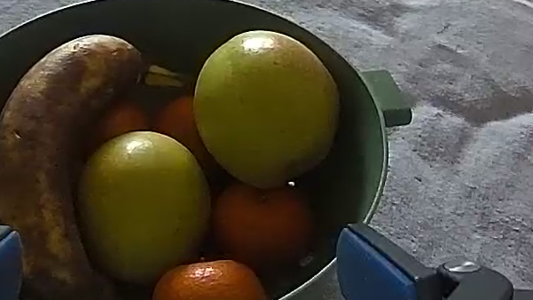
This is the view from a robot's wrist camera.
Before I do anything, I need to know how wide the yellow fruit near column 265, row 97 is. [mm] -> Approximately 64 mm.
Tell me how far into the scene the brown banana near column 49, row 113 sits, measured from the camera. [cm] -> It's 28.2 cm away.
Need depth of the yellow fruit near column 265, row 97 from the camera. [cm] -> 28.2 cm or so.
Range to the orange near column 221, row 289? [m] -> Close to 0.249 m.
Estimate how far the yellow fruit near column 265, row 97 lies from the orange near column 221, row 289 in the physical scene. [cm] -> Straight line: 8.4 cm.
